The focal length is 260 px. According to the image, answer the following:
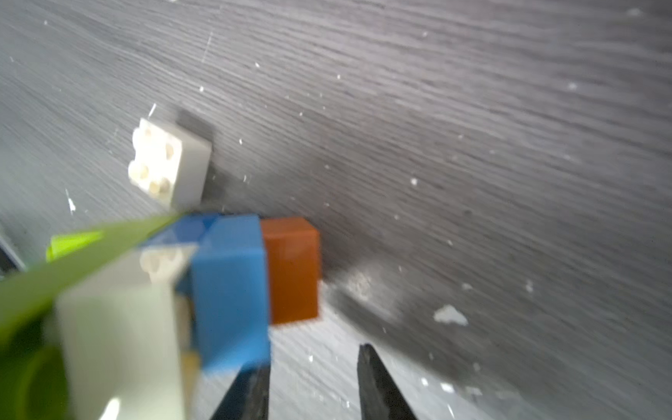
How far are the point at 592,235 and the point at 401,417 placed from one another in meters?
0.07

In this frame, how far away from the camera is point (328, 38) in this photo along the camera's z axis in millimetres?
101

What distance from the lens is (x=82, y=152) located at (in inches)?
7.02

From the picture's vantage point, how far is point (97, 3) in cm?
14.9

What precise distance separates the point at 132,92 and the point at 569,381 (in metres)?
0.24

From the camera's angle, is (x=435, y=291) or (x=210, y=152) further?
(x=210, y=152)

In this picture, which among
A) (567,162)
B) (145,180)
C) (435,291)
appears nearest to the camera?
(567,162)

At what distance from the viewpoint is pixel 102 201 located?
178 millimetres

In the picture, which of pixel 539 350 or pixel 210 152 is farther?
pixel 210 152

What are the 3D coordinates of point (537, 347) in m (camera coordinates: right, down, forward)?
(0.068, 0.043, 0.090)

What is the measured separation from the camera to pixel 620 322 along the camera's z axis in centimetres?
8.1

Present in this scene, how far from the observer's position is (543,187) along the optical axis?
0.08 metres

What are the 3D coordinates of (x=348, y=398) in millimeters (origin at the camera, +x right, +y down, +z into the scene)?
(5, 83, 123)

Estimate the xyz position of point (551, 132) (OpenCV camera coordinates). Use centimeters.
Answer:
(6.5, -2.2, 8.0)

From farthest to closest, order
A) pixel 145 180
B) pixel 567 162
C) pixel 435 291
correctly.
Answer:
pixel 145 180
pixel 435 291
pixel 567 162

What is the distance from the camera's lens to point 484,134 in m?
0.09

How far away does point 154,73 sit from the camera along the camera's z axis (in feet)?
0.46

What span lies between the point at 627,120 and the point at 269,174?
0.12 m

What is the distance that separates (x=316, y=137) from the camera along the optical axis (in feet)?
0.36

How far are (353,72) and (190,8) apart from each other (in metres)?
0.09

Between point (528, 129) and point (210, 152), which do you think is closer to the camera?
point (528, 129)

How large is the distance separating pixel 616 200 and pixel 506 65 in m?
0.05

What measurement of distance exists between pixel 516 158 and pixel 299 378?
0.432ft
